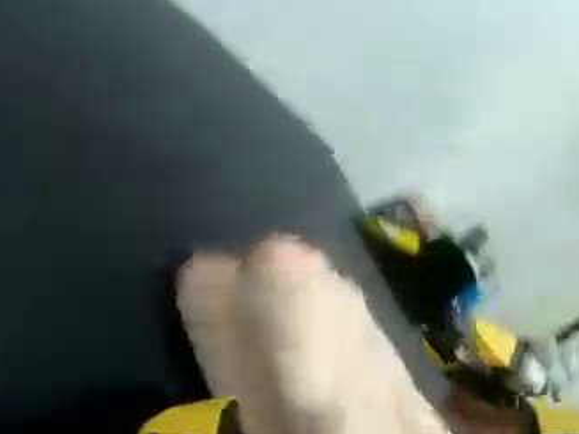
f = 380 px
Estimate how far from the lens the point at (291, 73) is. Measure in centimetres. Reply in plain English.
Around 66.6 centimeters.

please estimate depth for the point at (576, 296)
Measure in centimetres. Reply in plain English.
Close to 146.5 centimeters.

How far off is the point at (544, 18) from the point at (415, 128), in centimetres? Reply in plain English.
My estimate is 46.0 centimeters.

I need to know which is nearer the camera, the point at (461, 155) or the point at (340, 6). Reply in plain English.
Pretty sure it's the point at (340, 6).

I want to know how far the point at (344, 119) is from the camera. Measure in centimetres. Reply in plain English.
Approximately 80.0 centimeters.

